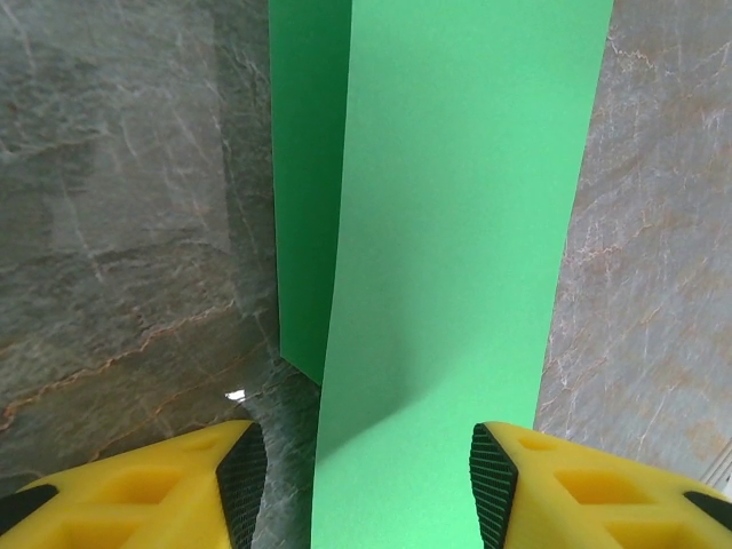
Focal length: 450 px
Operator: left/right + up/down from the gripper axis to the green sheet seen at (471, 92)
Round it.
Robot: Right by 2 cm / up by 7 cm.
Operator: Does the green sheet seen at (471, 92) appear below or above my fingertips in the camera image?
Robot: Above.
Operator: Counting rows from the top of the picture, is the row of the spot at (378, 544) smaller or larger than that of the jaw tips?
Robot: Larger.
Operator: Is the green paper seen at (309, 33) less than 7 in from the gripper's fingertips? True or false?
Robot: True.
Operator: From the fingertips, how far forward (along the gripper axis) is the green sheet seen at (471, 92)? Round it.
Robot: Around 3 cm.
